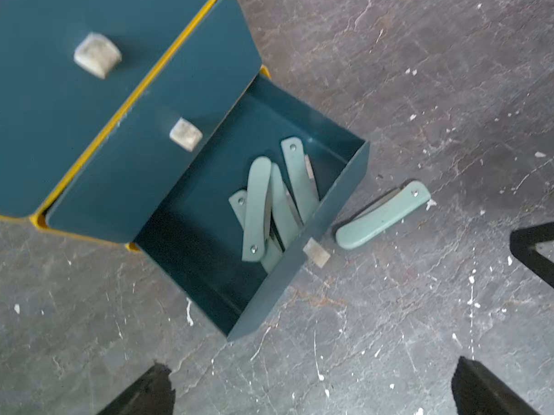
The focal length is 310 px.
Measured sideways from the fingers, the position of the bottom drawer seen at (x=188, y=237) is 13.0 cm left.
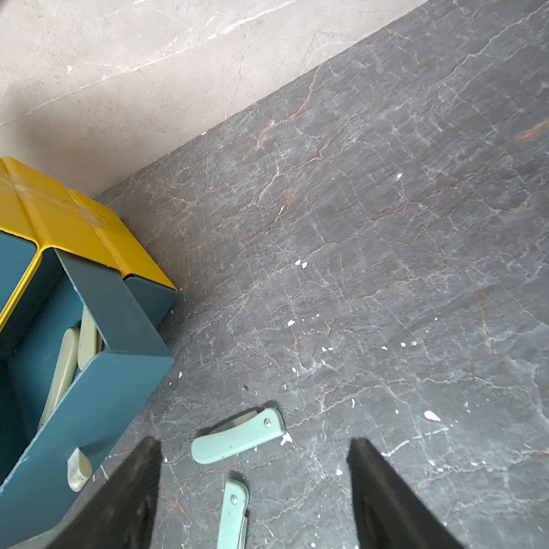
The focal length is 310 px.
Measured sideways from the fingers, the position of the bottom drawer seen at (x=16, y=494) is 16.1 cm left.
